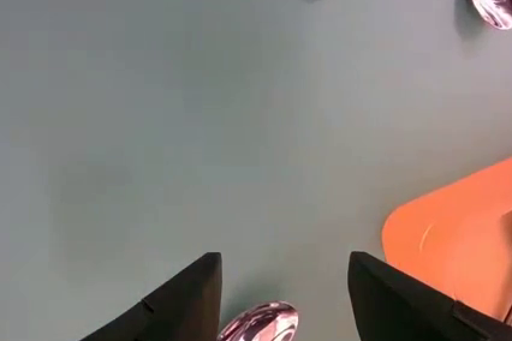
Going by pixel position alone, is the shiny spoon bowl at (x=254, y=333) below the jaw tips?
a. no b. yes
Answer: b
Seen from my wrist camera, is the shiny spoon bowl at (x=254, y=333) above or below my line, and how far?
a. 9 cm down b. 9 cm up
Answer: a
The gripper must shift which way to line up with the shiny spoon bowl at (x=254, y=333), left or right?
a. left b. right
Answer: a
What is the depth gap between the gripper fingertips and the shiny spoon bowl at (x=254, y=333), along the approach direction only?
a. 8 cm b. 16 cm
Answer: a
